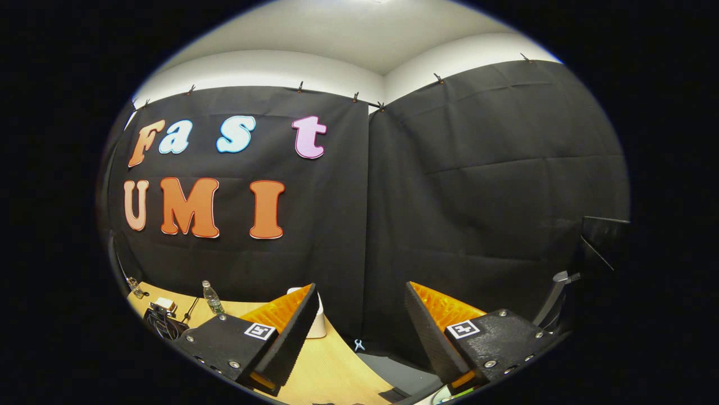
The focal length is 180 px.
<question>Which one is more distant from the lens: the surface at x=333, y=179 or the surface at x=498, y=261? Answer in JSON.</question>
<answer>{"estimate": "surface at x=333, y=179"}</answer>
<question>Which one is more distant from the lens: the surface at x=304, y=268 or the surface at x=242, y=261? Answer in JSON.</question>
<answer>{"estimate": "surface at x=304, y=268"}</answer>
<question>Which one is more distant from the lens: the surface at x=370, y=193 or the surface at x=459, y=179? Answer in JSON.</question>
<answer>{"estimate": "surface at x=370, y=193"}</answer>
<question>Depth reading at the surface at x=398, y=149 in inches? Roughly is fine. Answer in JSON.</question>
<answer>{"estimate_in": 33}</answer>
